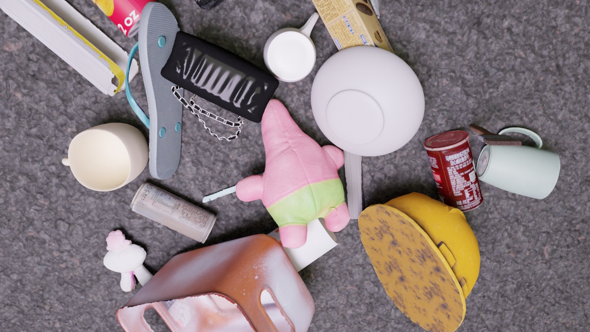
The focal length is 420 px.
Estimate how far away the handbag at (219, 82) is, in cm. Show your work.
Endpoints: (171, 51), (269, 100)
Real size ≈ 16.2 cm
Size in pixels = √((269 − 171)² + (100 − 51)²) = 110 px
Distance = focal length × real size / size in pixels = 420 × 16.2 / 110 = 61.9 cm
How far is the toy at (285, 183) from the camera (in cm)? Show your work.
Endpoints: (271, 99), (298, 247)
Real size ≈ 23.9 cm
Size in pixels = √((298 − 271)² + (247 − 99)²) = 150 px
Distance = focal length × real size / size in pixels = 420 × 23.9 / 150 = 66.9 cm
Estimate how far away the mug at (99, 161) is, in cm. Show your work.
Endpoints: (61, 160), (148, 160)
Real size ≈ 13.5 cm
Size in pixels = 148 − 61 = 87 px
Distance = focal length × real size / size in pixels = 420 × 13.5 / 87 = 65.2 cm
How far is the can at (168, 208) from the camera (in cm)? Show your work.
Endpoints: (135, 193), (212, 229)
Real size ≈ 14.3 cm
Size in pixels = √((212 − 135)² + (229 − 193)²) = 85 px
Distance = focal length × real size / size in pixels = 420 × 14.3 / 85 = 70.7 cm
